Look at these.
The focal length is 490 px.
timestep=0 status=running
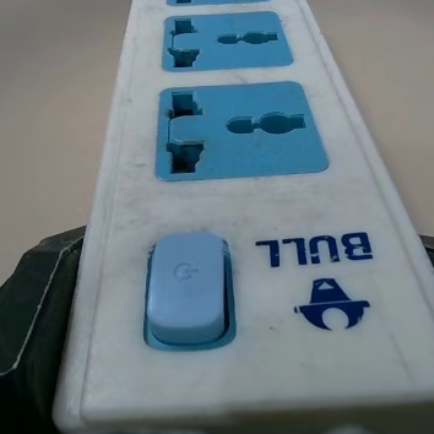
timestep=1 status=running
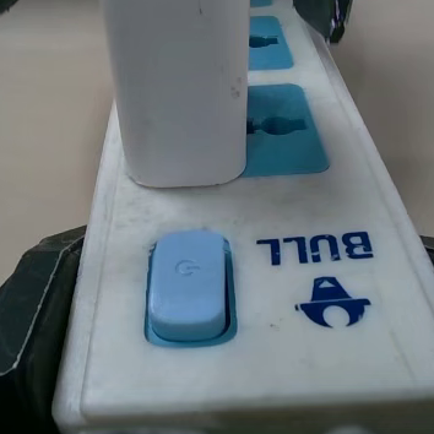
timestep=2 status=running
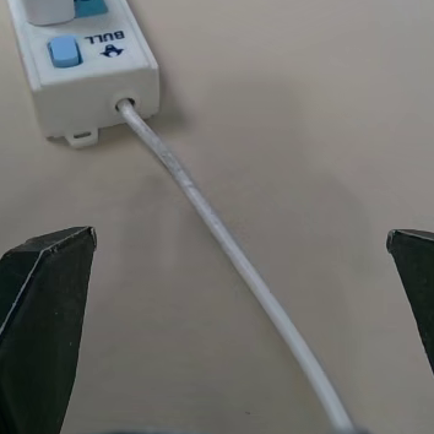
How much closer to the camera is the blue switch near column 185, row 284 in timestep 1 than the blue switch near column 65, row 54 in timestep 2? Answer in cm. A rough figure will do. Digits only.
15
